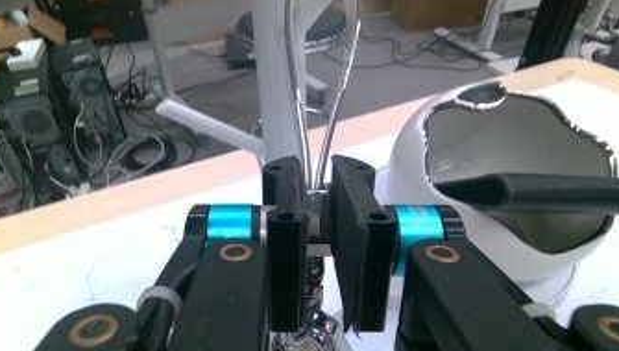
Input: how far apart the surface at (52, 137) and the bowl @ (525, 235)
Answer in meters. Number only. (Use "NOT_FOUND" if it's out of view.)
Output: 1.41
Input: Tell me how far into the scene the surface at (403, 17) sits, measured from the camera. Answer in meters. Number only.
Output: 2.51
